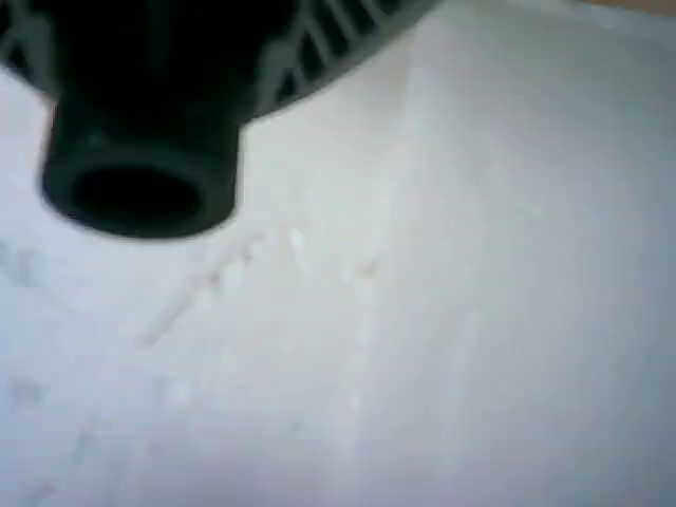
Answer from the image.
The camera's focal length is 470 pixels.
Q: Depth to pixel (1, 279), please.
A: 21.8cm.
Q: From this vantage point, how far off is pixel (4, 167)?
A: 19.8cm.
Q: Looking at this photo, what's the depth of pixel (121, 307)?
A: 22.3cm.
